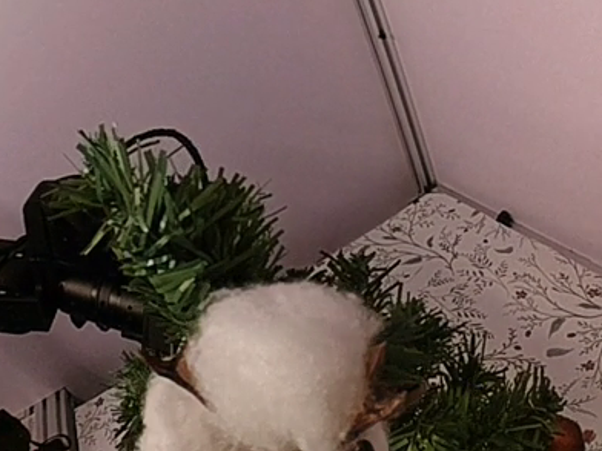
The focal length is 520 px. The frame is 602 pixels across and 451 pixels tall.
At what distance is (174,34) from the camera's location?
67.9 centimetres

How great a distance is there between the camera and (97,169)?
0.551ft

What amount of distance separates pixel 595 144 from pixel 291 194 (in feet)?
1.566

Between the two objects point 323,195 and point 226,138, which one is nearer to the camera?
point 226,138

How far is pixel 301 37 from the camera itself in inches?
29.72

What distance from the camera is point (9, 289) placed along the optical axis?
393 millimetres

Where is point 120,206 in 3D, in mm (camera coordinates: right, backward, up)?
(-59, -164, 6)

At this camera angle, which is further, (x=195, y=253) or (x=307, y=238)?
(x=307, y=238)

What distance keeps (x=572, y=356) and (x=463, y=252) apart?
0.813 ft

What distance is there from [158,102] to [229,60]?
118 mm

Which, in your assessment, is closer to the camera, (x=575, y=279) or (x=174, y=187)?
(x=174, y=187)

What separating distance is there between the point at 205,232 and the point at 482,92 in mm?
596

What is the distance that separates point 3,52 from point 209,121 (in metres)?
0.313

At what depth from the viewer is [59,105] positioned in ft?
2.134

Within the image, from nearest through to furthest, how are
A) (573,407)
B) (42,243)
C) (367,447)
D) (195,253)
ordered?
(367,447)
(195,253)
(42,243)
(573,407)

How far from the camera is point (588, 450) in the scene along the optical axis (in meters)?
0.416

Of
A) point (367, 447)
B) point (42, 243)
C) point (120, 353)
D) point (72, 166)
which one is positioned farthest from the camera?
point (120, 353)

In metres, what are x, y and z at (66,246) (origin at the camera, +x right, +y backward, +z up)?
(-0.187, -0.392, -0.018)

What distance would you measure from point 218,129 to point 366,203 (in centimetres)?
29.9

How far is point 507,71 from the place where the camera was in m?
0.588

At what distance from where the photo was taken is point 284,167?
0.824m

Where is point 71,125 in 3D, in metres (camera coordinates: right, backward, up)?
(-0.318, -0.668, 0.135)

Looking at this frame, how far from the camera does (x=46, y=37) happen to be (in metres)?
0.609
